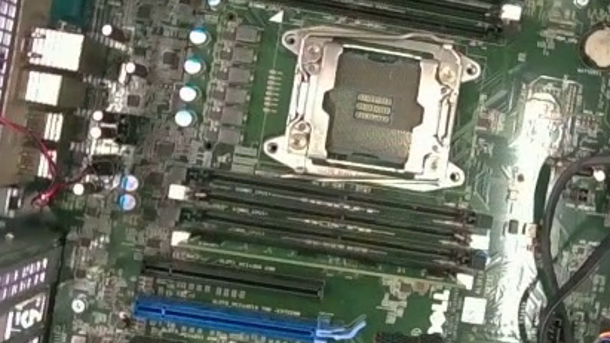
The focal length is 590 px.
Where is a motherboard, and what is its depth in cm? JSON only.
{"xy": [321, 116], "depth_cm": 29.5}
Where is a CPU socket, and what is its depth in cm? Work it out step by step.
Position in the image: (371, 115)
Edges: (293, 95), (453, 119)
Span in the image = sqrt((453 - 293)^2 + (119 - 95)^2) = 162 px
Actual span: about 8.3 cm
Distance from the camera = focal length * actual span / span in the image = 590 * 8.3 / 162 = 30.2 cm
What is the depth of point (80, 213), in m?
0.29
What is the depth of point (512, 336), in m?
0.31
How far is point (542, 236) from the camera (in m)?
0.30
